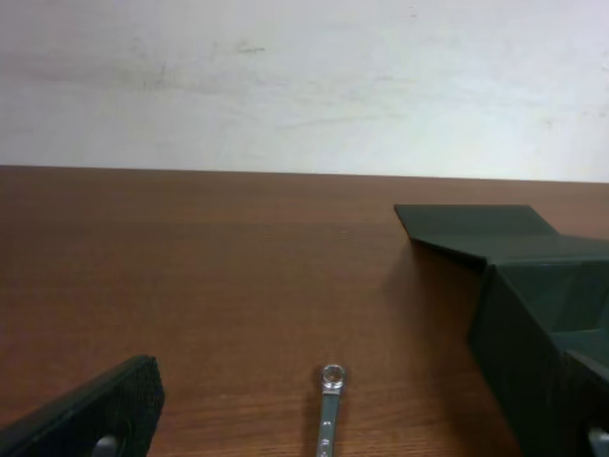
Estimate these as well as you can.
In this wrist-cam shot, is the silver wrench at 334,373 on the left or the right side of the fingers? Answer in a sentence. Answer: To line up with the silver wrench at 334,373, the gripper must shift left.
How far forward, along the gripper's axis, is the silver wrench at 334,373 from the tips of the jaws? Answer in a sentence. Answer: The along-axis distance from the fingertips to the silver wrench at 334,373 works out to 15.6 cm.
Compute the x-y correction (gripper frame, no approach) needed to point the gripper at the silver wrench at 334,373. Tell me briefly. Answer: It's 1.8 cm left and 15.8 cm down.
